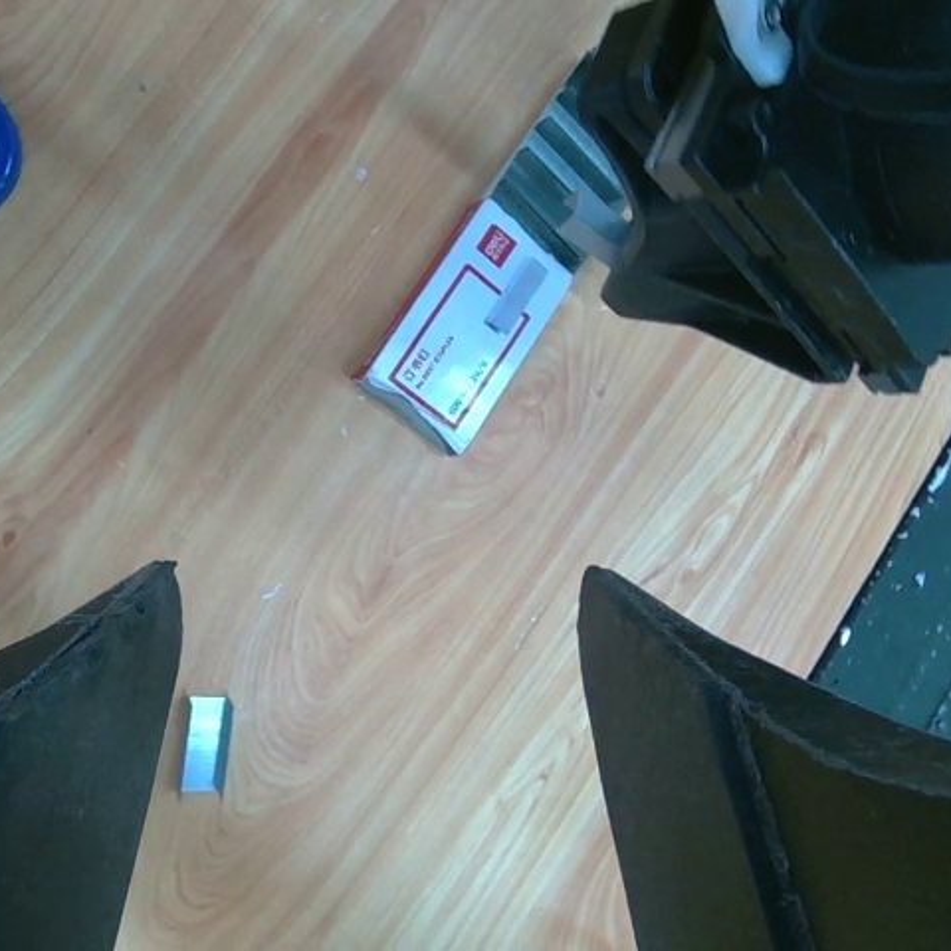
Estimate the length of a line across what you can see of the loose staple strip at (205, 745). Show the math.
True size ≈ 2.9 cm
Edge pixels: (201, 793), (210, 696)
Size in pixels = √((210 - 201)² + (793 - 696)²) = 97 px
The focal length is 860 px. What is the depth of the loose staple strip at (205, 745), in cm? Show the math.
Distance from the camera = focal length · true size / size in pixels = 860 · 2.9 / 97 = 25.7 cm
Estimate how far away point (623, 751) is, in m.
0.12
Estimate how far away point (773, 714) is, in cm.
8.4
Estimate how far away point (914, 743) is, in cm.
7.7
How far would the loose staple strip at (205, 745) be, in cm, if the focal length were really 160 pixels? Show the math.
Distance from the camera = focal length · true size / size in pixels = 160 · 2.9 / 97 = 4.8 cm
